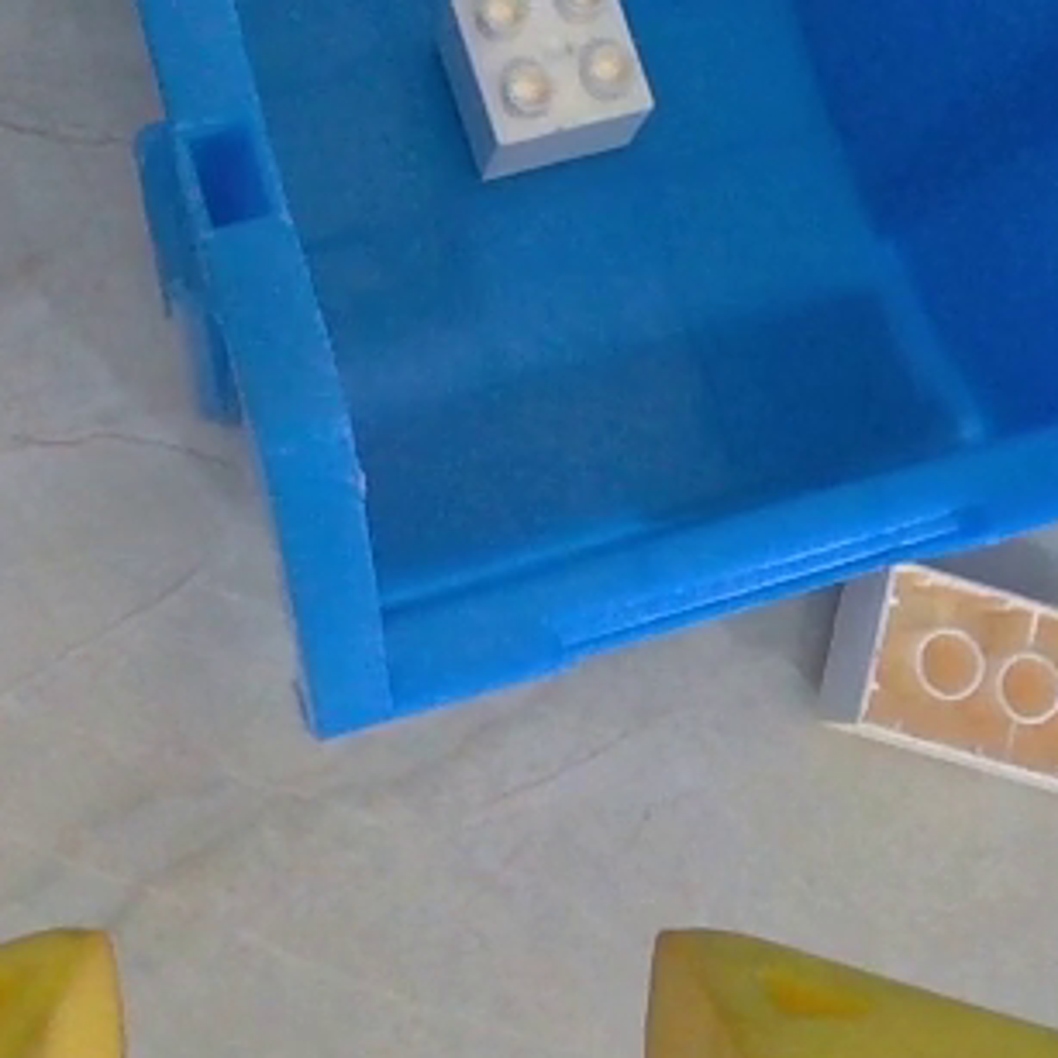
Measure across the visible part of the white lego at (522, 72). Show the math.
Physical size ≈ 3.4 cm
Edge pixels: (457, 89), (634, 45)
Apparent size = √((634 - 457)² + (89 - 45)²) = 182 px
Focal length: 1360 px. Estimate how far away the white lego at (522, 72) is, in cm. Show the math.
Depth = focal length × physical size / apparent size = 1360 × 3.4 / 182 = 25.4 cm
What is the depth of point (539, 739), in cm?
25.8
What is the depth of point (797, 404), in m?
0.270
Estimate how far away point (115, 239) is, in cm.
26.4
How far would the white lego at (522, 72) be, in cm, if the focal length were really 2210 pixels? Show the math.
Depth = focal length × physical size / apparent size = 2210 × 3.4 / 182 = 41.3 cm
